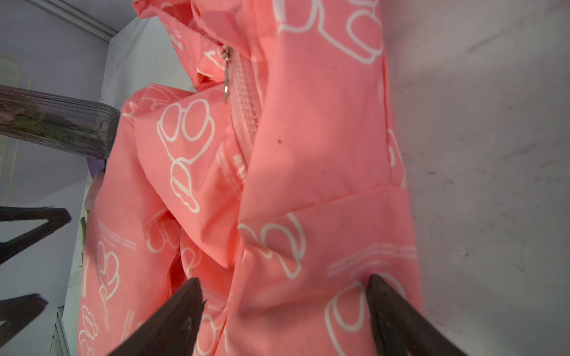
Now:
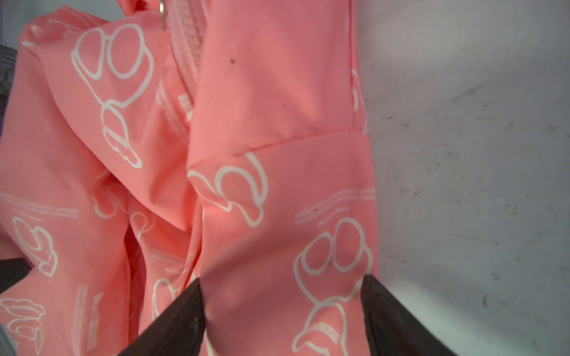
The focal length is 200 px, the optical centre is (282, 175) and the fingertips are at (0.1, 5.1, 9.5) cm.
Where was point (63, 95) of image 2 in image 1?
[145, 153]
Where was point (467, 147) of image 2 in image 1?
[524, 208]
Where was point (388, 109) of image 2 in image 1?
[429, 164]
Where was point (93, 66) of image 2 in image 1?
[170, 132]
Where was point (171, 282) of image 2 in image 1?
[213, 320]
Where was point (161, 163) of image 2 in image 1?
[214, 208]
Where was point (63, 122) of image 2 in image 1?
[142, 173]
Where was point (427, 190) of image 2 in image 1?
[480, 251]
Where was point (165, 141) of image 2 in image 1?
[219, 191]
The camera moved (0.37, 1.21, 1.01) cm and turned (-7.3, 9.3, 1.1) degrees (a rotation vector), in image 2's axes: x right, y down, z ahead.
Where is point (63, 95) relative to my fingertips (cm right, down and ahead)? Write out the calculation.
Same point in image 1: (145, 153)
Lens distortion: small, but non-square pixels can throw off triangulation
Depth ≈ 10.6 cm
Right of the camera ≈ -11.6 cm
Down from the camera ≈ -4.0 cm
Offset = (right, down, depth) − fingertips = (-11.6, -4.0, 10.6) − (0.1, 5.1, 9.5) = (-11.7, -9.1, 1.1) cm
Would the fingertips close on that exact spot? no
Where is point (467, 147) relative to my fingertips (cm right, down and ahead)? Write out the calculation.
Same point in image 1: (524, 208)
Lens distortion: small, but non-square pixels can throw off triangulation
Depth ≈ 9.4 cm
Right of the camera = (x − centre x) × depth ÷ focal length = (467 − 282) × 9.4 ÷ 200 = 8.7 cm
Down from the camera = (y − centre y) × depth ÷ focal length = (147 − 175) × 9.4 ÷ 200 = -1.3 cm
Offset = (right, down, depth) − fingertips = (8.7, -1.3, 9.4) − (0.1, 5.1, 9.5) = (8.6, -6.4, -0.1) cm
Would the fingertips close on that exact spot? no
